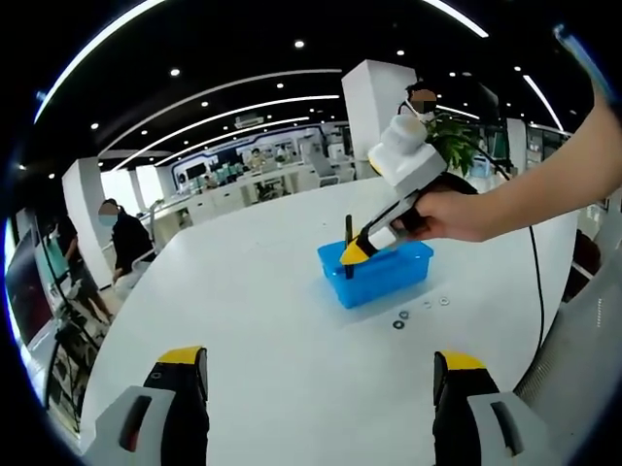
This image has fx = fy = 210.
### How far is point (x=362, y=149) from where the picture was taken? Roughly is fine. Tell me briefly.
It's about 309cm away.

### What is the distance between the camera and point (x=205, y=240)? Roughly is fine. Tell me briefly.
About 70cm.

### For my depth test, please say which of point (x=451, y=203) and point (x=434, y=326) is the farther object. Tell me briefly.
I'd go with point (x=434, y=326).

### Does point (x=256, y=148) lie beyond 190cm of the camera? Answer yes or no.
yes

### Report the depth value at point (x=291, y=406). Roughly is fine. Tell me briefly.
It's 18cm away.

